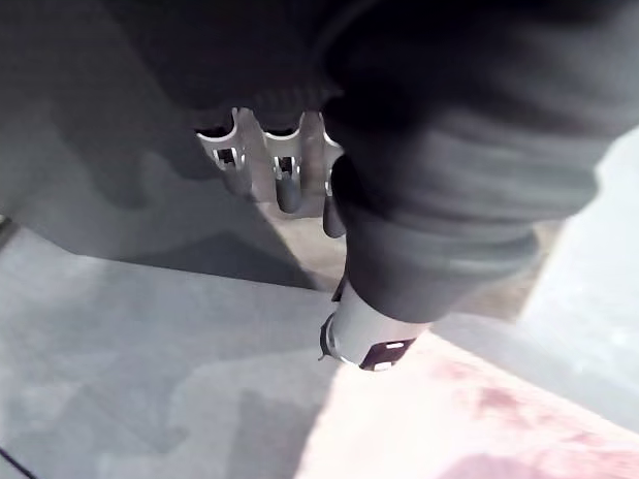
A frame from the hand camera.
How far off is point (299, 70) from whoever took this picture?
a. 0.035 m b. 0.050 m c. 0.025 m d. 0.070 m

d.

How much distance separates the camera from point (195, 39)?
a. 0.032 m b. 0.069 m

b.

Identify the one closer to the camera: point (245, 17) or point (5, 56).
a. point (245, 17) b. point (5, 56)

a.

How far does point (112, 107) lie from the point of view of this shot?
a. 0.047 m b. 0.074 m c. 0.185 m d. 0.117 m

d.

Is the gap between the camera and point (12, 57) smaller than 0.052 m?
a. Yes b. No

b.

